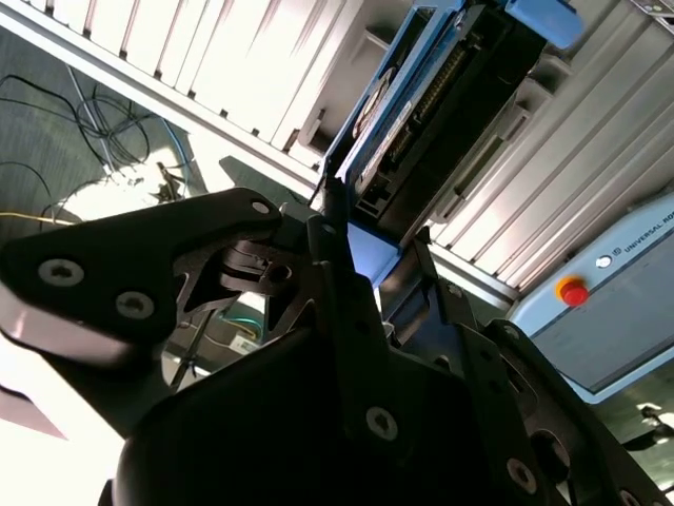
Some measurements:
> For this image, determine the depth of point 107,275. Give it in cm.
Maybe 7.0 centimetres.
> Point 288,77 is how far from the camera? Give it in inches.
The depth is 17.4 inches.
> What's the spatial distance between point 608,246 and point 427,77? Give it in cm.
Estimated: 45.9 centimetres.
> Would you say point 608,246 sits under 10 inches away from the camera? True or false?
false
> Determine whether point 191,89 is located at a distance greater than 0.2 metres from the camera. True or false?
true
